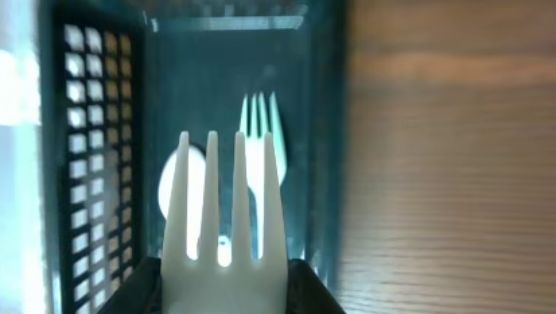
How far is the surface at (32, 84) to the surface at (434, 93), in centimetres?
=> roughly 24.3 cm
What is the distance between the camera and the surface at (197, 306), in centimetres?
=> roughly 8.7 cm
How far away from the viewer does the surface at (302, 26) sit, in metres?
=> roughly 0.238 m
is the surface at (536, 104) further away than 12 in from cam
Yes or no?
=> no
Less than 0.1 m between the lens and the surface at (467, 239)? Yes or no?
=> no
